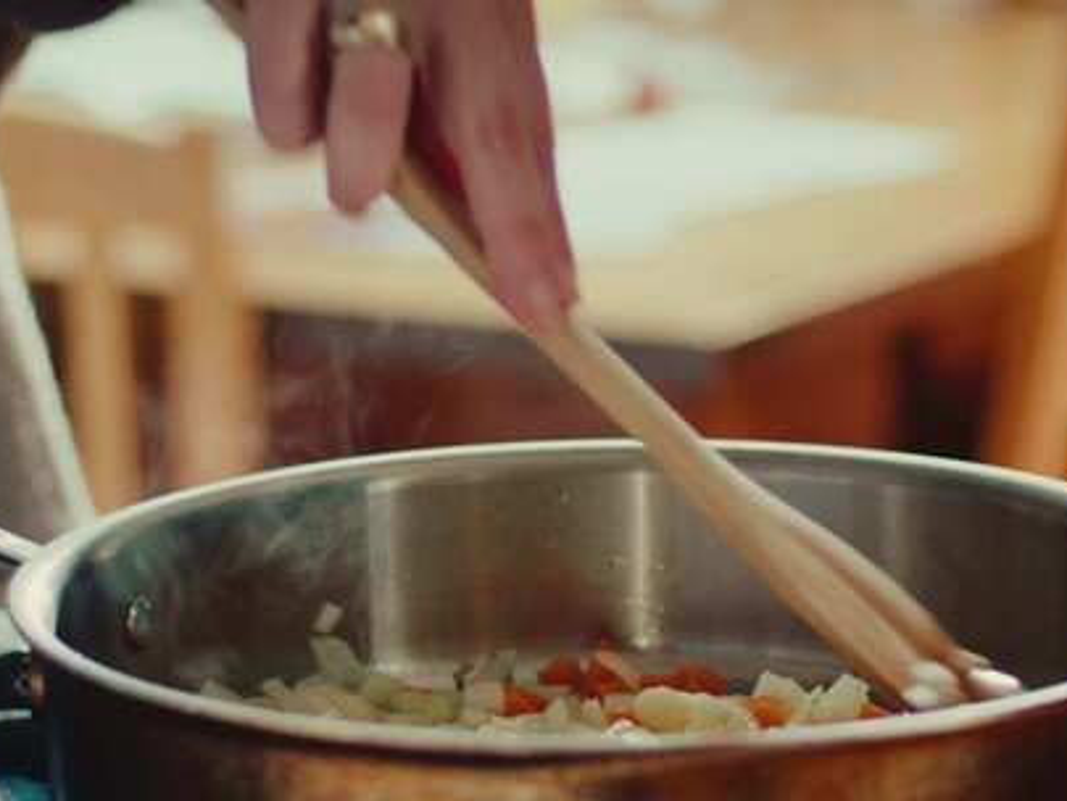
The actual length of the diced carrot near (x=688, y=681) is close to 2.1 cm.
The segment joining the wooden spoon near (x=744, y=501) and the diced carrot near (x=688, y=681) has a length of 9.2 cm.
